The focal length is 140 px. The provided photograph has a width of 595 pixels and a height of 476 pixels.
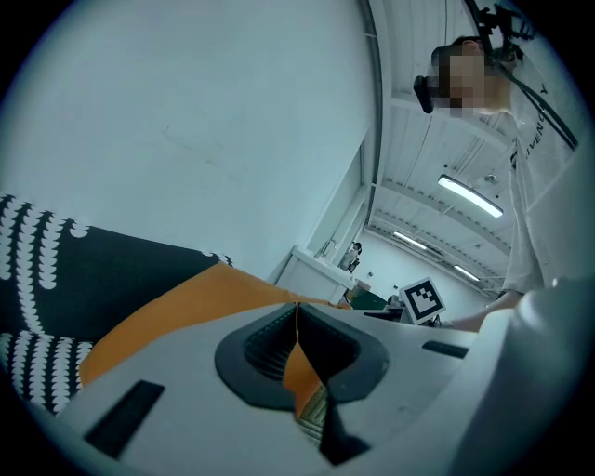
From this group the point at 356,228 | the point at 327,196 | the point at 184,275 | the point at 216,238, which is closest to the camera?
the point at 184,275

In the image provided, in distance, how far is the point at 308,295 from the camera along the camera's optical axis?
98.2cm

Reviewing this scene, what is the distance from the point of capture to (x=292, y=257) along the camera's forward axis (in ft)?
3.471

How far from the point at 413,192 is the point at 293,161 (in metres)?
2.972

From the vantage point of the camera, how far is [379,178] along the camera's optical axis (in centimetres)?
242.2

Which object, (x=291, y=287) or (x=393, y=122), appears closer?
(x=291, y=287)

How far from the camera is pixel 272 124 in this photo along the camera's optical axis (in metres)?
0.473

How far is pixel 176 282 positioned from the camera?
1.125 ft

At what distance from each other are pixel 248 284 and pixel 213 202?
307 mm

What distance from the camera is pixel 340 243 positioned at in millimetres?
2728

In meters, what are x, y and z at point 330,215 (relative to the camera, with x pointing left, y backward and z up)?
(-0.523, -2.047, 0.309)

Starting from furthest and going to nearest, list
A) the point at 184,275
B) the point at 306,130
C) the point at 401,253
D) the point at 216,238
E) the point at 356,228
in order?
the point at 401,253, the point at 356,228, the point at 306,130, the point at 216,238, the point at 184,275

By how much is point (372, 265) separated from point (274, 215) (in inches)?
184.02

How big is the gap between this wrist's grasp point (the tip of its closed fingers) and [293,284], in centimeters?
97.4

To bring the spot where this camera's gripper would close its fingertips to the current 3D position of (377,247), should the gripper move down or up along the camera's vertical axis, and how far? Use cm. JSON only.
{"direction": "down", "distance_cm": 35.9}

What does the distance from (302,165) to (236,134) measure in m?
0.425

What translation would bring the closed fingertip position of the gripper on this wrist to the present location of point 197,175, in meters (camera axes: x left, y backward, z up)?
(0.306, -0.247, 0.238)

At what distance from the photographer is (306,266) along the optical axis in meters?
1.021

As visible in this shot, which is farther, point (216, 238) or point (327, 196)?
point (327, 196)

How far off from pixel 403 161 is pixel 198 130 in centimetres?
281.7

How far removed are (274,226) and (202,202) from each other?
0.423 metres

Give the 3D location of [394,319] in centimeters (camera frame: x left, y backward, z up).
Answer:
(-16.2, -18.1, -13.7)

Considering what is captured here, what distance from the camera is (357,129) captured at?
1.103 metres

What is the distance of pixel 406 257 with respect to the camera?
398.8 cm

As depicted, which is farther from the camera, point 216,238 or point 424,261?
point 424,261

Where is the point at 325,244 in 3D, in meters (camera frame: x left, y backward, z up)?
(-0.321, -1.463, -0.088)

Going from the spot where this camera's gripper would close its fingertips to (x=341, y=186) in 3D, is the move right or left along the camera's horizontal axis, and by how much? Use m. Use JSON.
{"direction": "right", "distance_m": 0.655}
